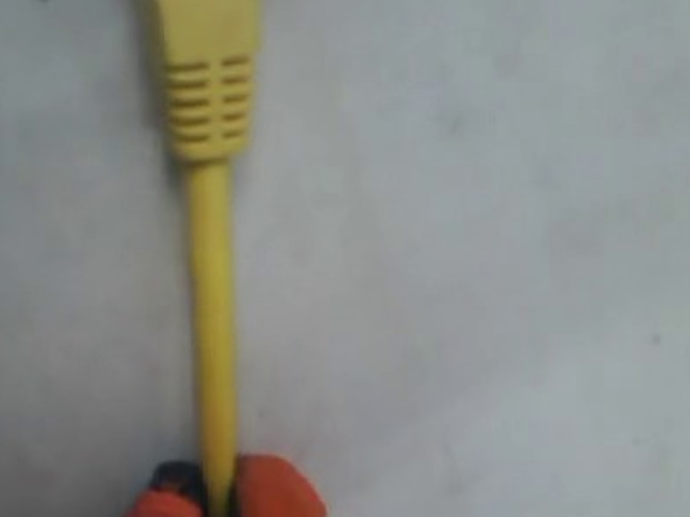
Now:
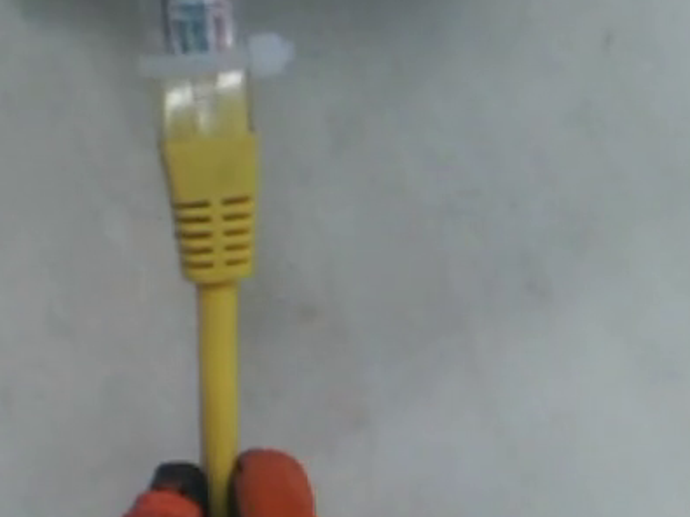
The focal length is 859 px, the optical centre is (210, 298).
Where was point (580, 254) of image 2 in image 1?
[534, 72]
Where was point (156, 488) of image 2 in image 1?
on the gripper
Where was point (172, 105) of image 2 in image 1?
moved
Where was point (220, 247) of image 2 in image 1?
moved
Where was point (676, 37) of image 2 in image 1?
out of view
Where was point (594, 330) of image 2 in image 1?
[536, 179]
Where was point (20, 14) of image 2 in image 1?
out of view
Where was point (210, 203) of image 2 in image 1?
moved
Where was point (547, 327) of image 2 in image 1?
[480, 169]
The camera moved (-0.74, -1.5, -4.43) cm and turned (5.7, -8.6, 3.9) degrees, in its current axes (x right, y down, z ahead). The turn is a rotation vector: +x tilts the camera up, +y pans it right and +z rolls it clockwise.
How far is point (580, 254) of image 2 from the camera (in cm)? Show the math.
Same point in image 1: (534, 72)
Lens distortion: small
With the camera's turn undone = (534, 72) rotated by (-5.7, 8.6, -3.9) degrees = (667, 122)
Shift in y = 122 - 254 = -132 px
Pixels from centre = 122 - 298 = -176 px
Depth = (focal length × move down - pixels from centre × move ahead) / shift = (859 × (-1.5) - (-176) × (-4.43)) / (-132) = (-1288.5 - 779.68) / (-132) = -2068.18 / (-132) = 15.7 cm
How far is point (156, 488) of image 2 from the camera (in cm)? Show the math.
Same point in image 1: it moves with the camera, so can't triangulate
Depth ≈ 10.3 cm
